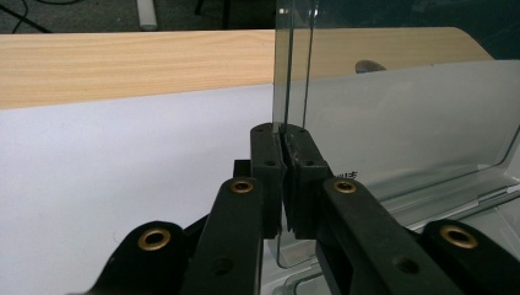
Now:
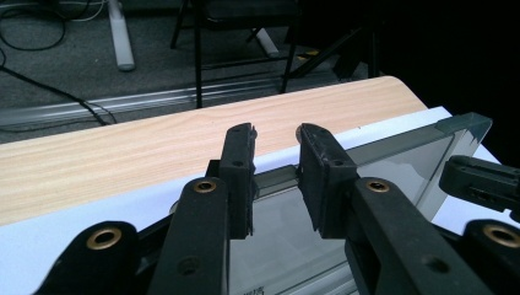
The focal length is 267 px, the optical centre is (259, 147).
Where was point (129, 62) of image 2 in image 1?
[152, 23]
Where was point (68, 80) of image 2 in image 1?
hidden
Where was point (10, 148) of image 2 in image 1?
[33, 38]
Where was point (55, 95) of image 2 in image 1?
hidden
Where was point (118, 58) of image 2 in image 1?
[141, 20]
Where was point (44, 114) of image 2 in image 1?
hidden
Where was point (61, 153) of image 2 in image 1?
[92, 51]
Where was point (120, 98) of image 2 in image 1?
hidden
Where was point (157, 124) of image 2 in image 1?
[200, 38]
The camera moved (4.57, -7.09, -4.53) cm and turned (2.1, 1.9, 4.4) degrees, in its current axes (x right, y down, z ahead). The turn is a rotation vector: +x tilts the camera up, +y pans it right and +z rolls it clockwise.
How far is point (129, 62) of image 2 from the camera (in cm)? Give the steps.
In image 1: (152, 23)
Lens distortion: small
With the camera's turn undone = (152, 23) rotated by (-2.1, -1.9, -4.4) degrees = (134, 42)
Shift in y = 42 − 62 = -20 px
Pixels from centre = 42 − 147 = -105 px
Depth = (focal length × move down − pixels from centre × move ahead) / shift = (267 × (-7.09) − (-105) × (-4.53)) / (-20) = (-1893.03 − 475.65) / (-20) = -2368.68 / (-20) = 118.4 cm
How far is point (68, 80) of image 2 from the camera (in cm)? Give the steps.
In image 1: hidden, so can't triangulate
Estimated depth ≈ 109.4 cm
